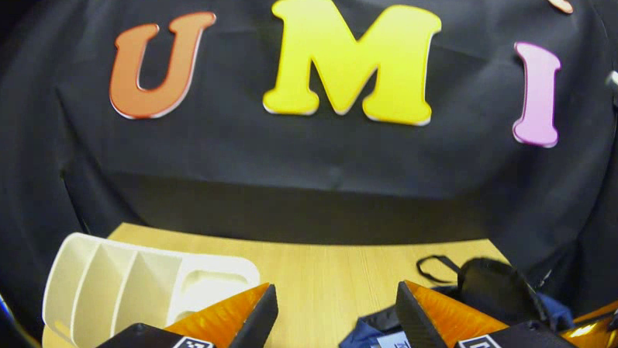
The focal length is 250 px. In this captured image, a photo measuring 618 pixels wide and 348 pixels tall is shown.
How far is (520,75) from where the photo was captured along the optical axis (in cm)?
34.1

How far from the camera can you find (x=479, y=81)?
1.197 ft

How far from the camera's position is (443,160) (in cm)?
45.9

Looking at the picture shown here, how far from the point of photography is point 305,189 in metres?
0.490

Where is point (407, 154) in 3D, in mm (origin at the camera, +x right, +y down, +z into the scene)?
(195, -46, 458)

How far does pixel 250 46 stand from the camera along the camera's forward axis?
36.7 centimetres

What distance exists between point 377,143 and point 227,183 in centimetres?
31.2

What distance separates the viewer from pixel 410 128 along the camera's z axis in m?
0.433

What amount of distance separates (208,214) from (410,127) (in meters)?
0.487

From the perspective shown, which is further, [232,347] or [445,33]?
[445,33]

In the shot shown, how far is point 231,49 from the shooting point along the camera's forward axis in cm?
36.8

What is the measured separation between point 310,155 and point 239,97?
0.179 metres

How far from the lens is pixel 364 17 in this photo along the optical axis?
1.099 feet

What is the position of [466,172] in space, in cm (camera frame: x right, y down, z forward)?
(34.4, -0.6, 46.0)

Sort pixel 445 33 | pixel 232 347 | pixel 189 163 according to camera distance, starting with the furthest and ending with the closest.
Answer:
pixel 189 163
pixel 445 33
pixel 232 347

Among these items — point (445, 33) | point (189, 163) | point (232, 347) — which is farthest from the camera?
point (189, 163)

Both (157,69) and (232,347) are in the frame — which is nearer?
(232,347)

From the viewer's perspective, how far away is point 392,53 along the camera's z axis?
1.189 feet

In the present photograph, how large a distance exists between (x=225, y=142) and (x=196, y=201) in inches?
7.18

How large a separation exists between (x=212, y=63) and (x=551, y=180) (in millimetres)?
881

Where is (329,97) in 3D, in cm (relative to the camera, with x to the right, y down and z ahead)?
(3.2, -15.1, 40.7)

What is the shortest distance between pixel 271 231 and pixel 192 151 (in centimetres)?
26.9
